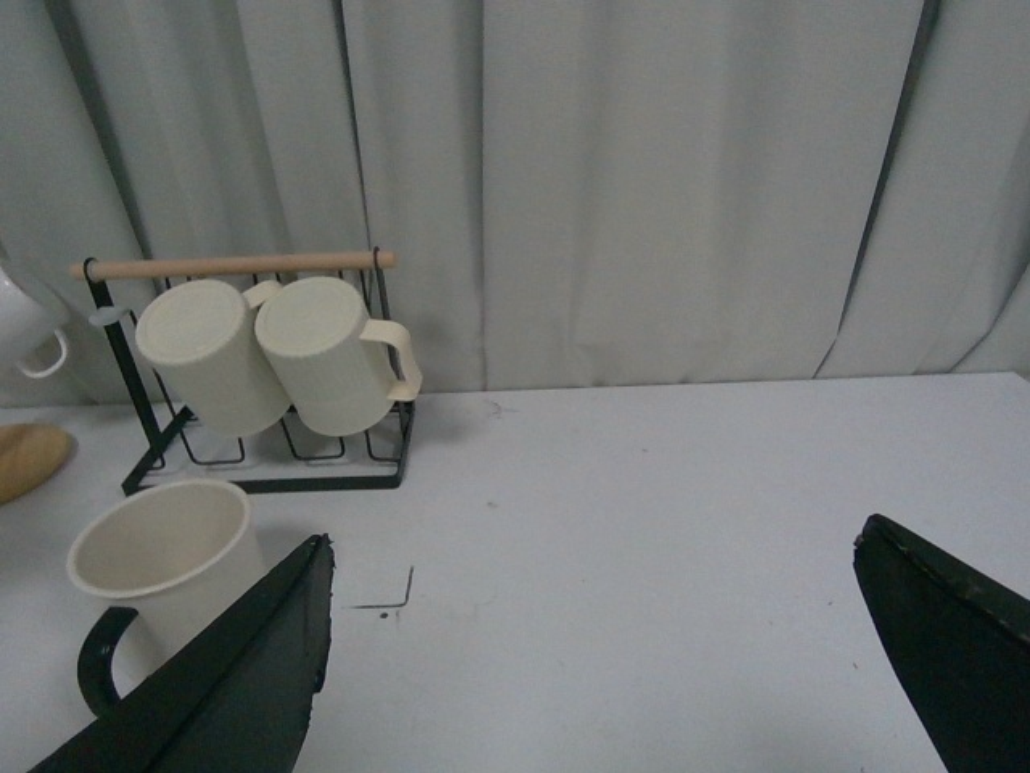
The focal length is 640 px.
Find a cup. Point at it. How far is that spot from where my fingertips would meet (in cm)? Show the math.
Where the fingertips would meet: at (566, 538), depth ≈ 10.0 cm
Cup: at (319, 338), depth ≈ 42.6 cm
Ahead = object depth - fingertip depth = 42.6 - 10.0 = 32.6 cm
Right of the fingertips ≈ -13.9 cm
Down from the fingertips ≈ -5.9 cm
Distance = √(ahead² + right² + down²) = √(32.6² + (-13.9)² + (-5.9)²) = 35.9 cm
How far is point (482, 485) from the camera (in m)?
0.53
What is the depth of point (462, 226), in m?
0.54
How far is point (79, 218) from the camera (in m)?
0.53
